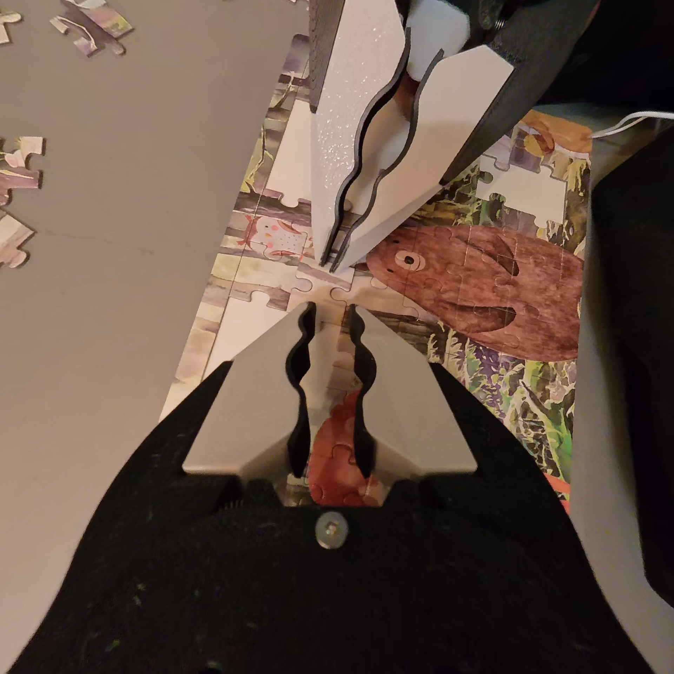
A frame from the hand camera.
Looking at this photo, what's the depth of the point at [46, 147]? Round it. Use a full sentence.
Looking through the camera, the point at [46, 147] is about 6 inches away.
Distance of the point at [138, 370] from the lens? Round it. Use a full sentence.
The picture puts the point at [138, 370] at a depth of 6 inches.
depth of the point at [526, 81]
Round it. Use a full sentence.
The point at [526, 81] appears at a camera distance of 4 inches.
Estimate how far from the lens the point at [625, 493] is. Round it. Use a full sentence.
The distance from the camera to the point at [625, 493] is 6 inches.
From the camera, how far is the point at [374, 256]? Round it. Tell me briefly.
The point at [374, 256] sits 7 inches from the camera.
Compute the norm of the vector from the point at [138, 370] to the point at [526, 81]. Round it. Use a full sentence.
The direct distance between the point at [138, 370] and the point at [526, 81] works out to 8 inches.
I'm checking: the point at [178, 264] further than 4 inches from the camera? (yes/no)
Yes.
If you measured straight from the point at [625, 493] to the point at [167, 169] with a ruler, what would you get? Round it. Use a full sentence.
The point at [167, 169] lies at a distance from the point at [625, 493] of about 12 inches.
